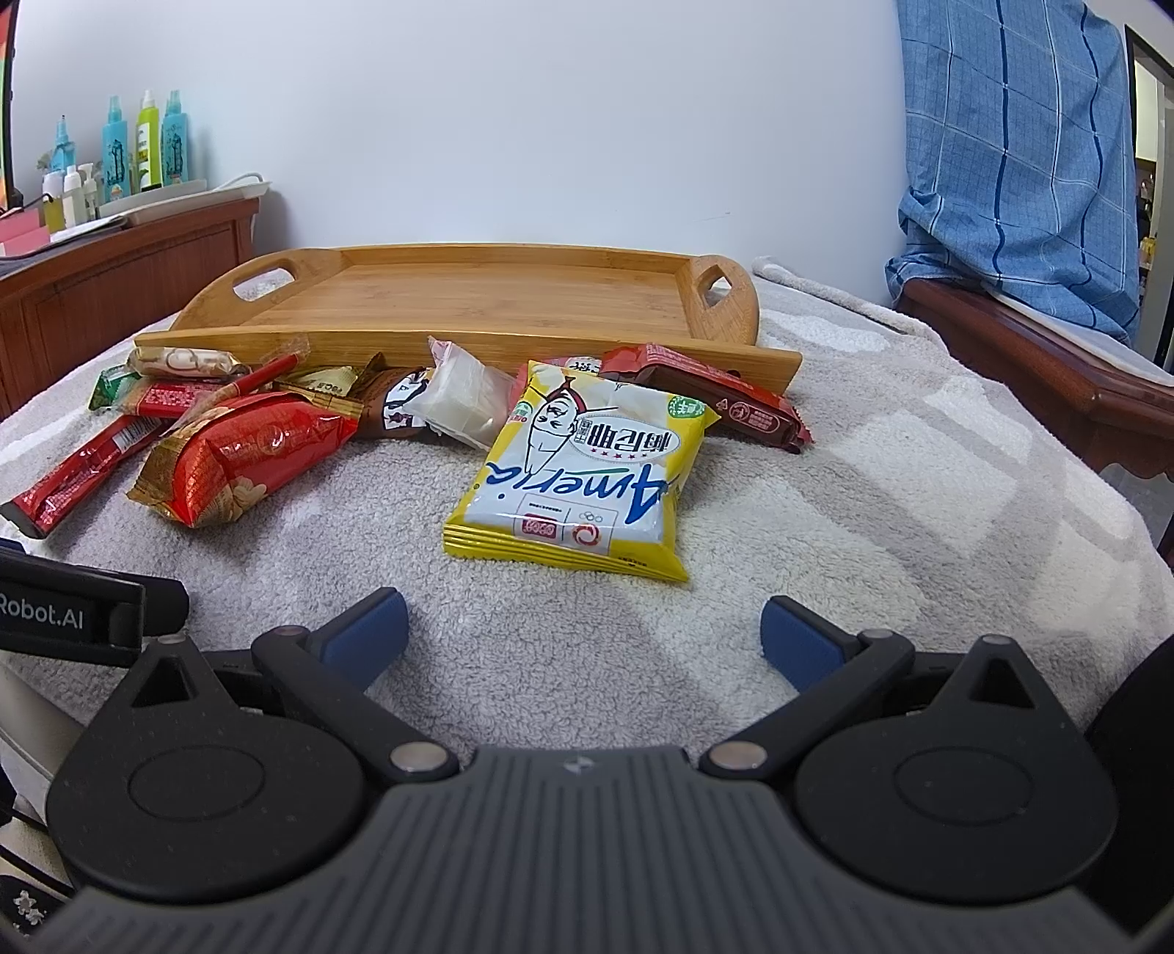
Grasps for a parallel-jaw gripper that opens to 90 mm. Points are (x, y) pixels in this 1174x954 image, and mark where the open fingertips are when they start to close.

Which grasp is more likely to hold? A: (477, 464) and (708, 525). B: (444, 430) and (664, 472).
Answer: A

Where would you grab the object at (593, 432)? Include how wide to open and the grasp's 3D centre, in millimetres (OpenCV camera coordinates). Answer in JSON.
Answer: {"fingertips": [[474, 462], [715, 516]], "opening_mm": 87, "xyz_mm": [3, 7, 188]}

